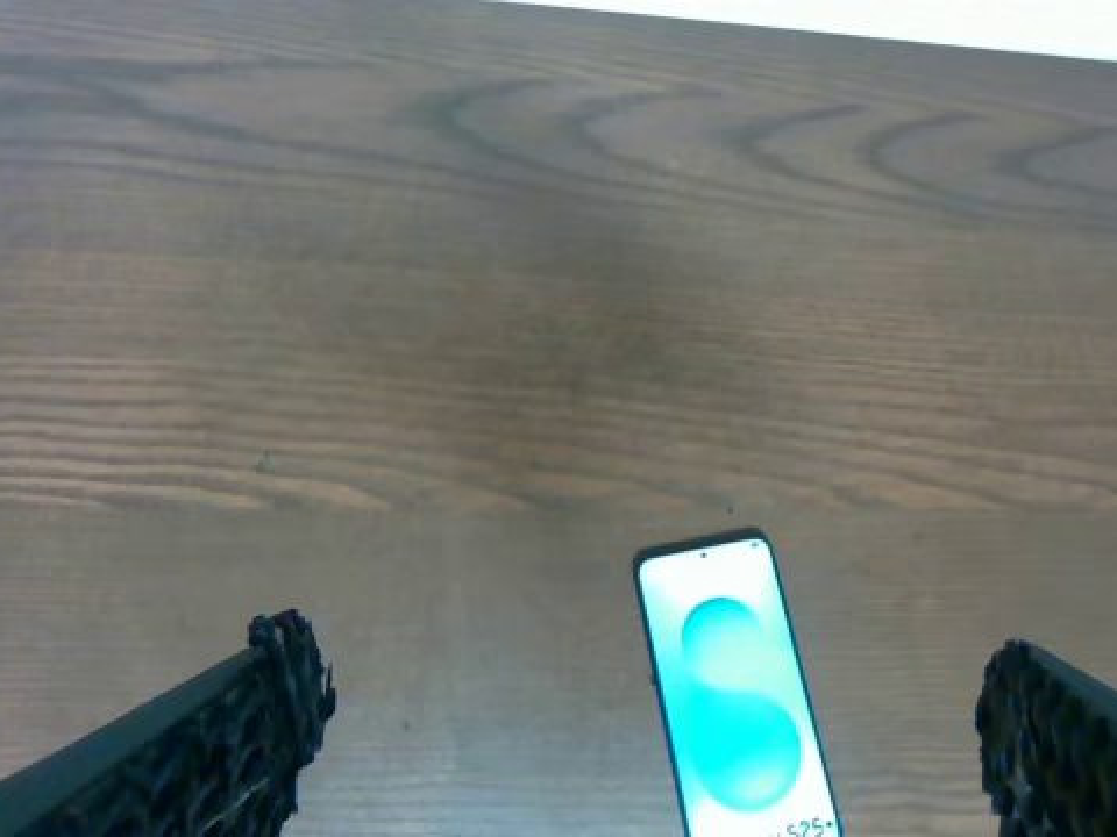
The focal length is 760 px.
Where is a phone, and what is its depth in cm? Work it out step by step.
Position in the image: (722, 642)
Endpoints: (662, 708), (804, 680)
Apparent size = sqrt((804 - 662)**2 + (708 - 680)**2) = 145 px
Physical size ~ 7.4 cm
Distance from the camera = focal length * physical size / apparent size = 760 * 7.4 / 145 = 38.8 cm
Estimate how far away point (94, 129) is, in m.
0.438
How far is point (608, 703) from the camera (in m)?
0.377
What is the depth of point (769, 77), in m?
0.525
